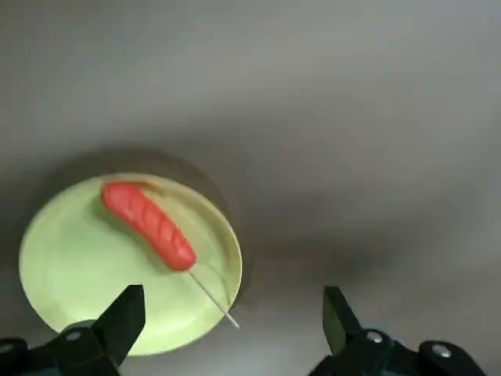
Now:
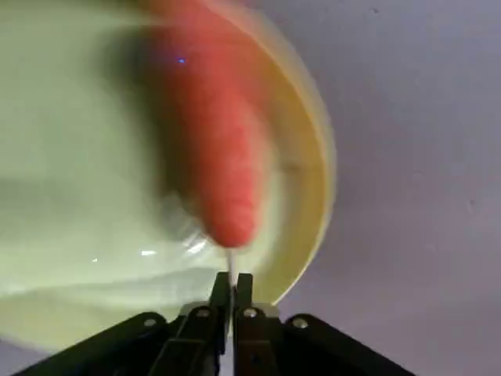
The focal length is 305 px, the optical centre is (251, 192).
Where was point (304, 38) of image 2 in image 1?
[197, 163]
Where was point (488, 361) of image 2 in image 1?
[426, 298]
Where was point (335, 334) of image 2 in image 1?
on the gripper
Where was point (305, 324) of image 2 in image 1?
on the gripper
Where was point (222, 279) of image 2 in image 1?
on the gripper
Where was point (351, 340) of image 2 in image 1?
on the gripper
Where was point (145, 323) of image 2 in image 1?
on the gripper
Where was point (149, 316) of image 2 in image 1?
on the gripper
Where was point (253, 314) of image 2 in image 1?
on the gripper
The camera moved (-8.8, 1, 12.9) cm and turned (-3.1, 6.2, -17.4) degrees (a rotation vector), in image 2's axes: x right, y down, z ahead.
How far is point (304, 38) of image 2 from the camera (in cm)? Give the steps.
Match in image 1: (197, 163)
Lens distortion: small
Without the rotation = (197, 163) rotated by (3.1, -6.2, 17.4) degrees = (176, 125)
Shift in x = 176 − 304 = -128 px
Pixels from centre = 176 − 251 = -75 px
Depth = (focal length × move right − pixels from centre × move ahead) ÷ shift = (305 × (-8.8) − (-75) × 12.9) ÷ (-128) = (-2684 − (-967.5)) ÷ (-128) = -1716.5 ÷ (-128) = 13.4 cm
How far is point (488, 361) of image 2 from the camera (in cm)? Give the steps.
Match in image 1: (426, 298)
Lens distortion: small
Without the rotation = (426, 298) rotated by (3.1, -6.2, 17.4) degrees = (348, 315)
Shift in x = 348 − 488 = -140 px
Pixels from centre = 348 − 251 = 97 px
Depth = (focal length × move right − pixels from centre × move ahead) ÷ shift = (305 × (-8.8) − 97 × 12.9) ÷ (-140) = (-2684 − 1251.3) ÷ (-140) = -3935.3 ÷ (-140) = 28.1 cm
